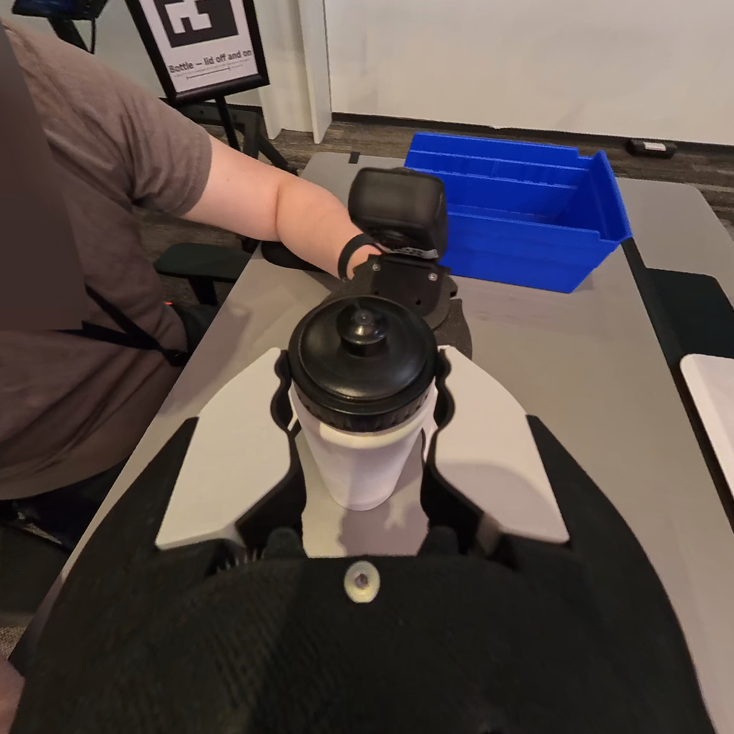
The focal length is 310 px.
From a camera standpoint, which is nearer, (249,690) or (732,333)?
(249,690)

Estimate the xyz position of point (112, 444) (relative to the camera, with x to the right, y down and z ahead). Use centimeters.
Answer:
(-33.6, 10.2, 40.6)

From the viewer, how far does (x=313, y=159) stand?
2.111 feet

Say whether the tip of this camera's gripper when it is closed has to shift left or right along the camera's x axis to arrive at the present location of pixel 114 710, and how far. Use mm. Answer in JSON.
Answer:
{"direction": "left", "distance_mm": 30}

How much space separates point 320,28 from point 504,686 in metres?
3.017

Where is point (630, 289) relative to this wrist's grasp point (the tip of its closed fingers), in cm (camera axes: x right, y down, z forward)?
(38.2, -10.5, 29.9)

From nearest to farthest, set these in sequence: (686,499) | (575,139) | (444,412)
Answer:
1. (444,412)
2. (686,499)
3. (575,139)

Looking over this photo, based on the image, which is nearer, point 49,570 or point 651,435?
point 651,435

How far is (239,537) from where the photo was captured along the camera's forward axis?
6.3cm

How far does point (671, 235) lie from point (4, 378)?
0.888 metres

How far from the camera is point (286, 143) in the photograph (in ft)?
7.565

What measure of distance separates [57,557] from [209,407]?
45.7cm

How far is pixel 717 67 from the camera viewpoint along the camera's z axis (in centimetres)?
190.0

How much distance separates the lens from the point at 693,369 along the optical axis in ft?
1.196

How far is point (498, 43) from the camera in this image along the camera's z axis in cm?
199.2

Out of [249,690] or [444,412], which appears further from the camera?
[444,412]

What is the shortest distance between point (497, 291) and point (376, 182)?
0.357 m

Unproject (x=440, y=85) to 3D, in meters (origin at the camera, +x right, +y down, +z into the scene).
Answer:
(0.531, -2.024, 2.211)

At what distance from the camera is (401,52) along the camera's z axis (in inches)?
83.39

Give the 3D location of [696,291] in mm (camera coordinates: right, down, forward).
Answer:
(472, -108, 441)

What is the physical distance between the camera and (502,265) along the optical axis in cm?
42.0

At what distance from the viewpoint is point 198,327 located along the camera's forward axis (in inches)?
22.06

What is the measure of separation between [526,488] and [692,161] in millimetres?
3412

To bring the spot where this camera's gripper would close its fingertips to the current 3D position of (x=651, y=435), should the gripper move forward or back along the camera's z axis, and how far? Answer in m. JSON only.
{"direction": "forward", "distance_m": 0.182}

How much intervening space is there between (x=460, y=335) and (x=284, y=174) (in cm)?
35.9

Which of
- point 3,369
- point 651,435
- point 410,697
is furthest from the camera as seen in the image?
point 651,435

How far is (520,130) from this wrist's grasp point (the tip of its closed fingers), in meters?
3.072
